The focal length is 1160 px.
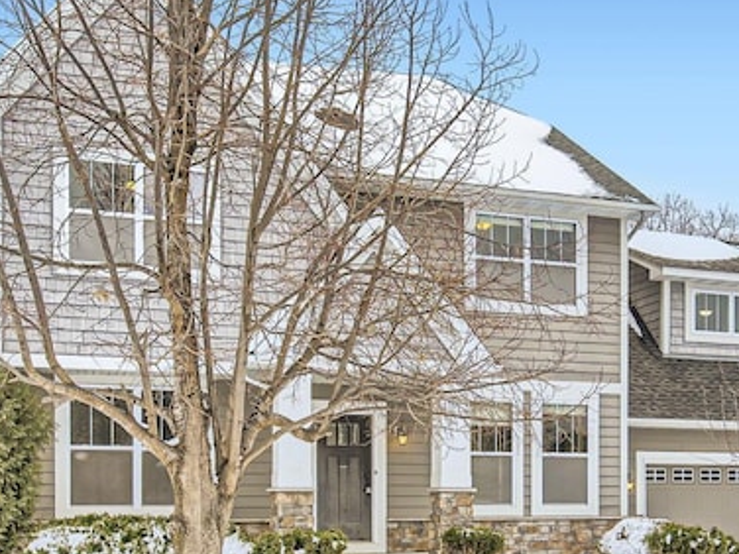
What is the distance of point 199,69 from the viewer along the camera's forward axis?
7879 millimetres

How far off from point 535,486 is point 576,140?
5.78 metres

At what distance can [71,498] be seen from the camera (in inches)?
563

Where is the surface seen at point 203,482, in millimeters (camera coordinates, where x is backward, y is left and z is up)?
(-8205, 1156, -1437)

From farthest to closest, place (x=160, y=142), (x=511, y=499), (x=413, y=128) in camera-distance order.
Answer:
(x=511, y=499), (x=413, y=128), (x=160, y=142)

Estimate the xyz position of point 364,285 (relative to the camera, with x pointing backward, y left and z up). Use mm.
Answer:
(-8214, 32, -63)

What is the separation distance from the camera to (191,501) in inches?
324

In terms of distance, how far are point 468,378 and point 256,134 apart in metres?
2.48

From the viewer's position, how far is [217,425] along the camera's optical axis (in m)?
8.35

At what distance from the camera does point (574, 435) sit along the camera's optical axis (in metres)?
16.3

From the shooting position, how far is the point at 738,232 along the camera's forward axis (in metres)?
38.1

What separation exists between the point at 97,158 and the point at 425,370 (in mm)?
3182

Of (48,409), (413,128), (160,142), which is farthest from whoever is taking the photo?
(48,409)

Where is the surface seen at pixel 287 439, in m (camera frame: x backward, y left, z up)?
(-13.90, 0.97, -1.93)

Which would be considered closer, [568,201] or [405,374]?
[405,374]

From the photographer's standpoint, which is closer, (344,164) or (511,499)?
(344,164)

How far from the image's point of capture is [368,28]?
793 centimetres

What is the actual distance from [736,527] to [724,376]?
237 cm

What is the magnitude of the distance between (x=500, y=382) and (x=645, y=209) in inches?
337

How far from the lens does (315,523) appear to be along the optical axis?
48.8ft

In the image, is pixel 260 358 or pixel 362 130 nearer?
pixel 362 130

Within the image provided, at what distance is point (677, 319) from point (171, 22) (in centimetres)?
1259

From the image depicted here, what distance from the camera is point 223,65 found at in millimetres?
7540
